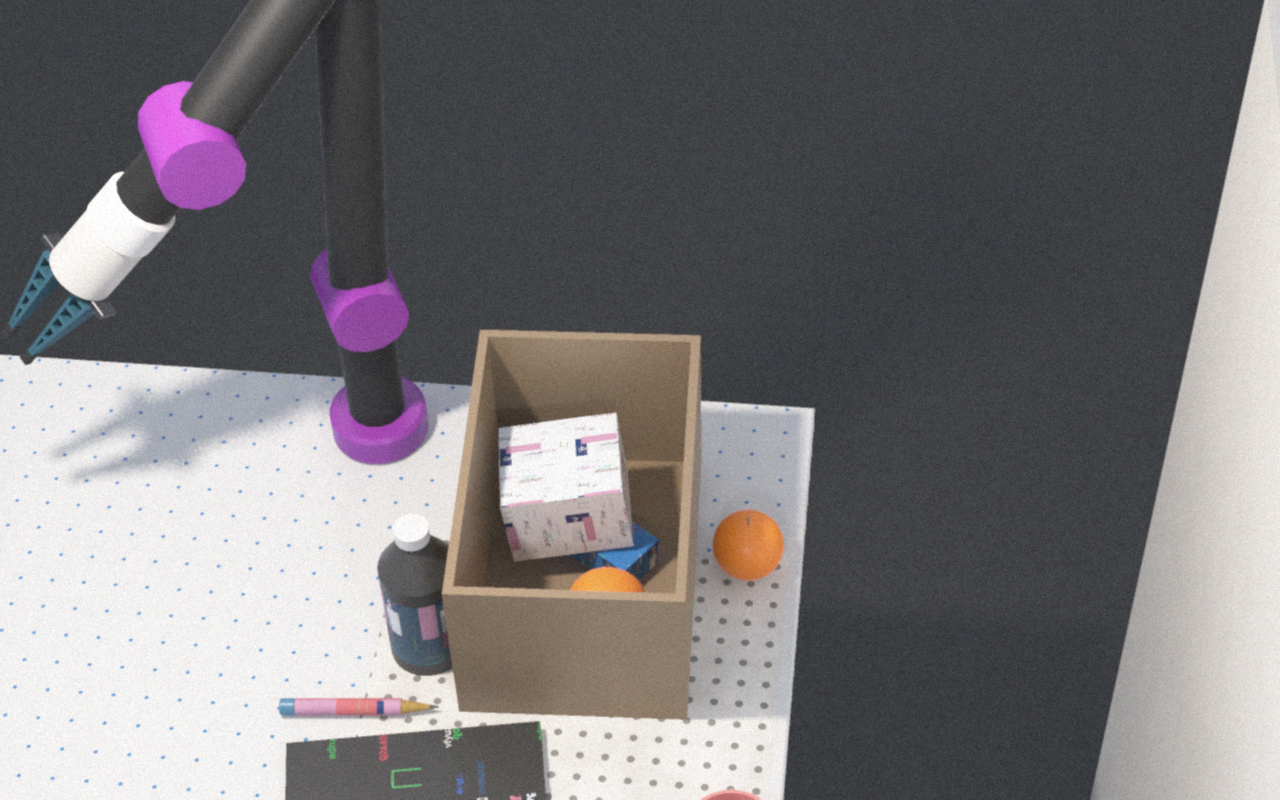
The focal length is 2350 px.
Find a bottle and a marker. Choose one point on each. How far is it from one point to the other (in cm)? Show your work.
Bottle: pixel (415, 597), depth ≈ 199.7 cm
Marker: pixel (350, 706), depth ≈ 204.6 cm
Gap in the image plane ≈ 11.7 cm
Depth gap = 204.6 - 199.7 = 4.9 cm
Total distance = √(gap in the image plane² + depth gap²) = √(11.7² + 4.9²) = 12.7 cm
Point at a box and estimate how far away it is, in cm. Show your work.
Location: (564, 487)
Edge pixels: (555, 421), (572, 553)
Size in the image = √((572 - 555)² + (553 - 421)²) = 133 px
Real size ≈ 12.0 cm
Depth = focal length × real size / size in the image = 2350 × 12.0 / 133 = 212.0 cm
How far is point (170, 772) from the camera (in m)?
2.022
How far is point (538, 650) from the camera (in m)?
1.981
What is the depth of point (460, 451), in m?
2.258
